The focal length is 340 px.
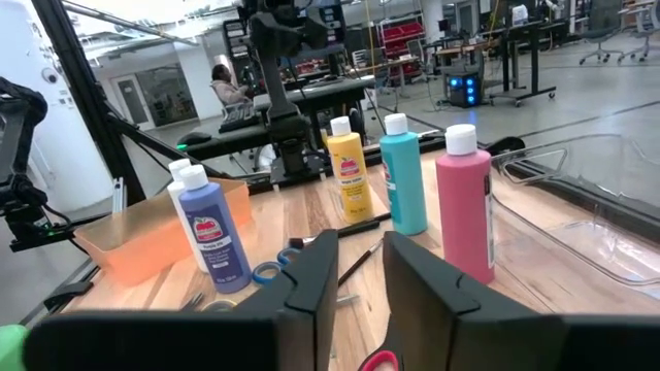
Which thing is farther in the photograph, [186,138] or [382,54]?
[382,54]

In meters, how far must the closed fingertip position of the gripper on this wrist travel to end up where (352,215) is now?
0.423

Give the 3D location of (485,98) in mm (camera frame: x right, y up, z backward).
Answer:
(2225, 1282, -4781)

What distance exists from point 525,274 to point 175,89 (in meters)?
5.001

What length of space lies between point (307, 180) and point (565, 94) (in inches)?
190.07

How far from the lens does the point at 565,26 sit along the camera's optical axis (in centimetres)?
523.7

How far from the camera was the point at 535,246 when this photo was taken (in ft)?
1.248

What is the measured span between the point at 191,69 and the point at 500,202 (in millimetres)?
4773

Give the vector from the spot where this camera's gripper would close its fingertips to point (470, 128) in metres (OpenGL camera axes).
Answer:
(0.117, 0.073, -0.194)

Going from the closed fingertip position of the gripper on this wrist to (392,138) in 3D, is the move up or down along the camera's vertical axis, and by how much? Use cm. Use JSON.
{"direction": "up", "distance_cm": 8.0}

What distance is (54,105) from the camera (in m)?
3.407

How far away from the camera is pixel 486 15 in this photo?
173.13 inches

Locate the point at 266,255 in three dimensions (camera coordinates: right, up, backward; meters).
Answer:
(-0.094, -0.100, -0.497)

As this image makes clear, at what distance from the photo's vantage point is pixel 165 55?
4418mm

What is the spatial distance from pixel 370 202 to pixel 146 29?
4816 mm

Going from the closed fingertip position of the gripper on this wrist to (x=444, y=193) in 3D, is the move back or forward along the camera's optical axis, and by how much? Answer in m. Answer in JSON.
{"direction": "forward", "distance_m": 0.210}

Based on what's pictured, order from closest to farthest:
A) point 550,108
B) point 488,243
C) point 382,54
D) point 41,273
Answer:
point 488,243, point 41,273, point 550,108, point 382,54

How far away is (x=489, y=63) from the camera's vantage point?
16.166 feet

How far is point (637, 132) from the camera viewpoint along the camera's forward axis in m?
2.813

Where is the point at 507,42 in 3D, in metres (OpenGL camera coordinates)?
(2.225, 1.815, -4.156)

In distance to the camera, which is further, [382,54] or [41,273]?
[382,54]

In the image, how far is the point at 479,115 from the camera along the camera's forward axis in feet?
13.792

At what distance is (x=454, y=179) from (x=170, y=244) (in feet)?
1.417

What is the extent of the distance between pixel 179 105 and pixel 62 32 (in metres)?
4.367

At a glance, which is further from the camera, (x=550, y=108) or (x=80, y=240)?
(x=550, y=108)

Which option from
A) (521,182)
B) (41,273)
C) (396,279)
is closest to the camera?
(396,279)

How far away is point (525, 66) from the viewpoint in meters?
5.052
